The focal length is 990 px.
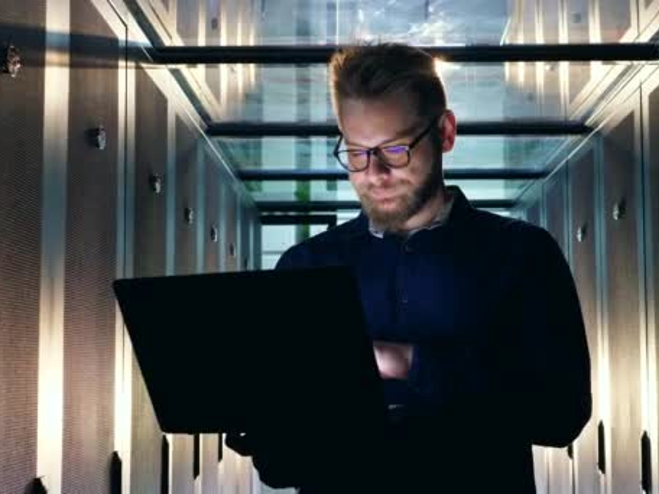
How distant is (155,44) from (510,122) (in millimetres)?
2624

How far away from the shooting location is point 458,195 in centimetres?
205

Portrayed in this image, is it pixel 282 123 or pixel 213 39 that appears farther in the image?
pixel 282 123

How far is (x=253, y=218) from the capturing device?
1036 centimetres

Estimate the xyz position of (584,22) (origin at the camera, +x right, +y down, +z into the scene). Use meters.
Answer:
(1.31, -1.15, 5.05)

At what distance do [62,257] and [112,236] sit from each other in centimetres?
71

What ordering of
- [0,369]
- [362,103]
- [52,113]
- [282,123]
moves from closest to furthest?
[362,103], [0,369], [52,113], [282,123]

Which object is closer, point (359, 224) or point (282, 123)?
point (359, 224)

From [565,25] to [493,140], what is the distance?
2.08 meters

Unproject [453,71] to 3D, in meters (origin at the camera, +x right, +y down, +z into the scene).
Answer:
(0.70, -0.99, 5.59)

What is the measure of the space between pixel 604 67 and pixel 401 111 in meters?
3.80

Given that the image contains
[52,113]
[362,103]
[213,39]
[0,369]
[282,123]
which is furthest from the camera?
[282,123]

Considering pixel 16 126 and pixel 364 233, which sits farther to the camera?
pixel 16 126

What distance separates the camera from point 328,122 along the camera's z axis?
650 cm

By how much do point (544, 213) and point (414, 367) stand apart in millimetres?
7323

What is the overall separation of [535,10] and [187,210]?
96.5 inches

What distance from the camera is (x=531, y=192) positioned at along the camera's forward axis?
364 inches

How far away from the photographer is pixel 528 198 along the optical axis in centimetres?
949

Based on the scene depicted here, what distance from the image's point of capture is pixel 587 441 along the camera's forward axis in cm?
731

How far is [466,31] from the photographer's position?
501cm

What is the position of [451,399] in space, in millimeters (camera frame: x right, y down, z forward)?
(212, 265, 1716)

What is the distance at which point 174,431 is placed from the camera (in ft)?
5.34

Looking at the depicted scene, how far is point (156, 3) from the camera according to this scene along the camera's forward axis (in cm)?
467
